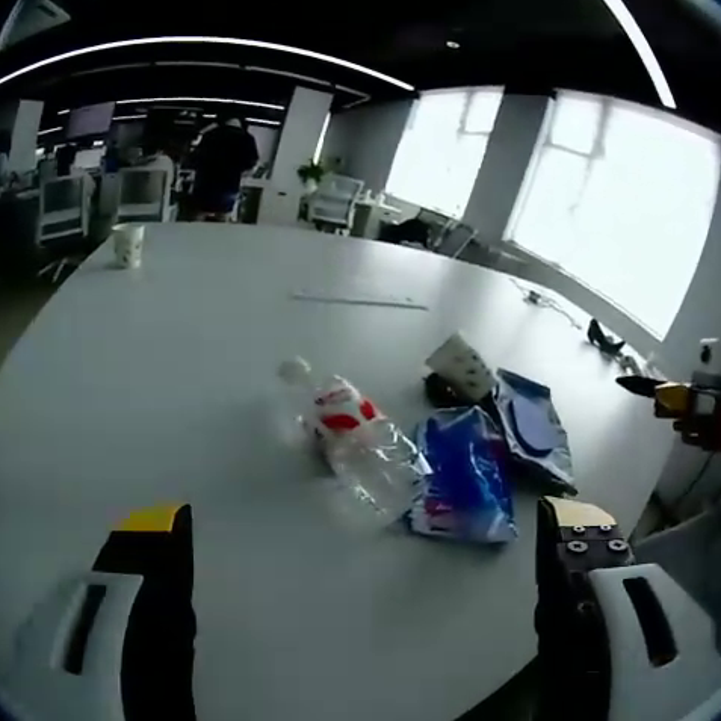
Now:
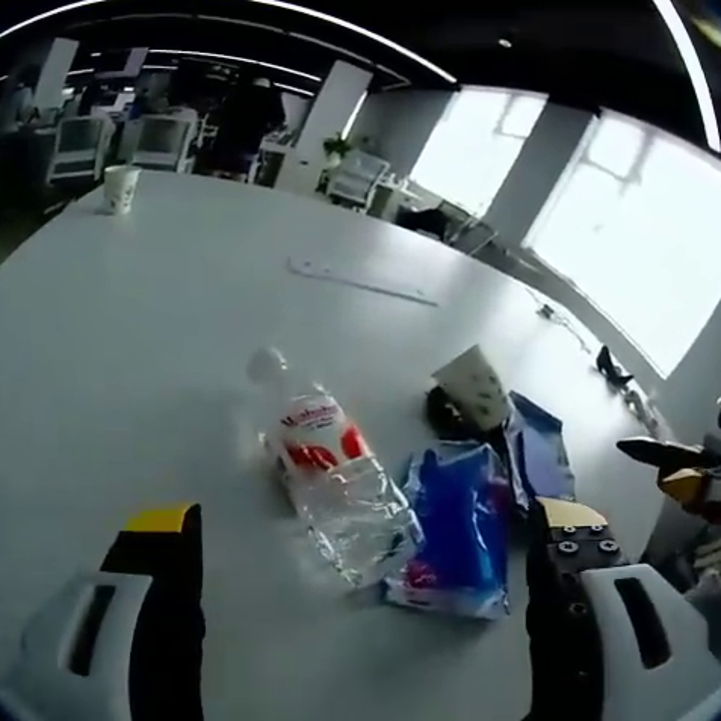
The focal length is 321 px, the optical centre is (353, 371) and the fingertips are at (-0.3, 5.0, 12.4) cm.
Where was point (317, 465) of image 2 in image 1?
[345, 426]
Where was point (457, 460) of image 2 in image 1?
[454, 423]
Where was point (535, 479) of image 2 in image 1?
[529, 437]
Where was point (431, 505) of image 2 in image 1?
[439, 462]
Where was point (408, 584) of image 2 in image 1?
[429, 517]
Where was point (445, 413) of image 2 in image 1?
[442, 392]
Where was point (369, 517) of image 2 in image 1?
[389, 464]
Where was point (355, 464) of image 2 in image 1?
[373, 424]
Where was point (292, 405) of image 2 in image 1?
[320, 391]
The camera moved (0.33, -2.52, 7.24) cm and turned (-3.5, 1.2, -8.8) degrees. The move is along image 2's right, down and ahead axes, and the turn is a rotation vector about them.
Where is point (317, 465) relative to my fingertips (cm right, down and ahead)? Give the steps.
In image 1: (345, 426)
Lens distortion: small
Corrected for the turn = (345, 426) rotated by (3.5, -1.2, 8.8) degrees = (332, 404)
Parallax in y = 404 - 465 = -61 px
Pixels from centre = 404 - 371 = 33 px
Depth = (focal length * move down - pixels from centre * move ahead) / parallax = (321 * (-2.52) - 33 * 7.24) / (-61) = (-808.92 - 238.92) / (-61) = -1047.84 / (-61) = 17.2 cm
Right of the camera ~ -2.0 cm
Down from the camera ~ 5.2 cm
From the fingertips = (right, down, depth) - fingertips = (-2.0, 5.2, 17.2) - (-0.3, 5.0, 12.4) = (-1.7, 0.2, 4.8) cm
Between the fingers? no
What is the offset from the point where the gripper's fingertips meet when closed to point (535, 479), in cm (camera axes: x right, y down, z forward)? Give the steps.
In image 1: (529, 437)
Lens distortion: too large to triangulate
Depth ~ 28.3 cm
Right of the camera ~ 19.2 cm
Down from the camera ~ 11.4 cm
From the fingertips = (right, down, depth) - fingertips = (19.2, 11.4, 28.3) - (-0.3, 5.0, 12.4) = (19.5, 6.4, 15.9) cm
Between the fingers? no
